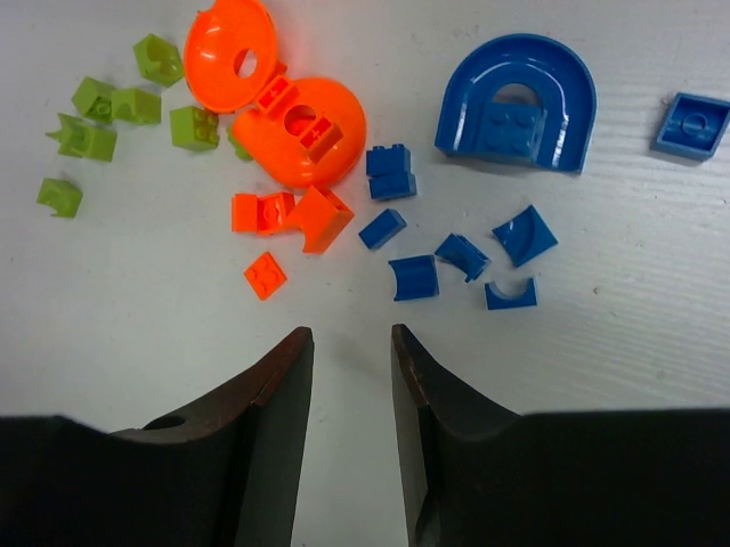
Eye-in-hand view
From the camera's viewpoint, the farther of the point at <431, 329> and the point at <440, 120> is the point at <431, 329>.
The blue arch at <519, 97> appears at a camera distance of 15.4 cm.
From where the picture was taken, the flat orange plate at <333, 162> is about 17.6 cm away.
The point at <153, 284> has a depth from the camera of 23.3 cm.
